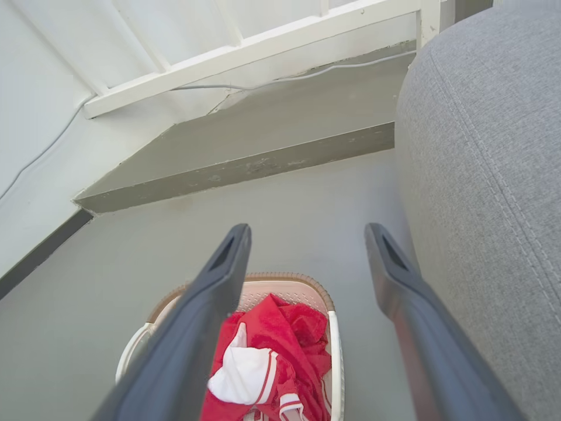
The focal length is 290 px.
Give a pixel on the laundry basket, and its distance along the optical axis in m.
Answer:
(297, 286), 0.390 m

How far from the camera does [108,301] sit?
2.210ft

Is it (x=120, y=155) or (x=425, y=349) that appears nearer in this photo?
(x=425, y=349)

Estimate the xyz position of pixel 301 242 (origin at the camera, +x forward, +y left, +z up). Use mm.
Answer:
(573, -44, -65)

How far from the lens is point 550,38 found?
0.196 meters

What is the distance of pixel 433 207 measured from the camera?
238 mm

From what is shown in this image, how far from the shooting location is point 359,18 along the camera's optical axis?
1.812ft

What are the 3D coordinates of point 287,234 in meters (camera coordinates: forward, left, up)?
(0.599, -0.015, -0.050)

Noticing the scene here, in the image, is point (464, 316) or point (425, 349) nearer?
point (425, 349)

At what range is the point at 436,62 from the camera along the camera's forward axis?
267mm

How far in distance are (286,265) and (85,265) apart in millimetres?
583

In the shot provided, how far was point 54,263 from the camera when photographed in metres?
0.838

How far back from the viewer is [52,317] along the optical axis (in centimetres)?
71.0

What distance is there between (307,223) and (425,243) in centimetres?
33.6

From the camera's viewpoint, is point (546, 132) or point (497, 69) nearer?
point (546, 132)

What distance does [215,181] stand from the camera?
0.758 metres

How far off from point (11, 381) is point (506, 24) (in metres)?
1.054

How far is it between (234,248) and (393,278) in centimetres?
5.0
